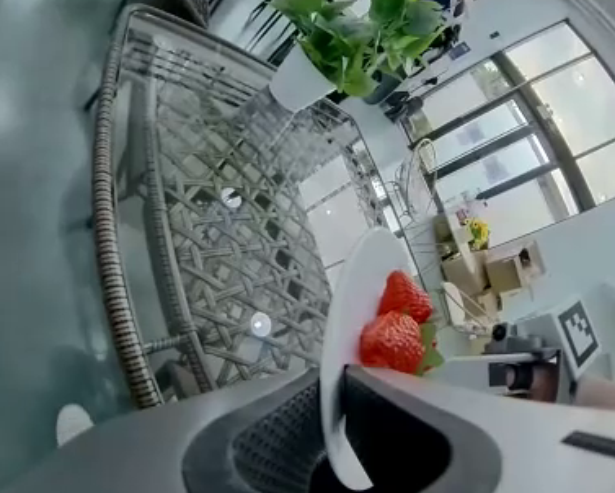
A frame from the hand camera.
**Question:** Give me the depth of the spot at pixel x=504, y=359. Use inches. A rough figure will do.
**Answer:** Roughly 6 inches from the viewpoint.

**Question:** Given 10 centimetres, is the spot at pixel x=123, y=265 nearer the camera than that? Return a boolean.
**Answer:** False

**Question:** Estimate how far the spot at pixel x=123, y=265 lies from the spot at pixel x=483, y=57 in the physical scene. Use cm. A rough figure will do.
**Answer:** About 592 centimetres, straight-line.

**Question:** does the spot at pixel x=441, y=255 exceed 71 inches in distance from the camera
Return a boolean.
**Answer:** True

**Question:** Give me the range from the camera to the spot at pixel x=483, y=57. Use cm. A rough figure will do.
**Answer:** Roughly 333 centimetres.

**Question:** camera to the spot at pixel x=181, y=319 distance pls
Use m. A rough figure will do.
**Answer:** 0.19 metres from the camera.

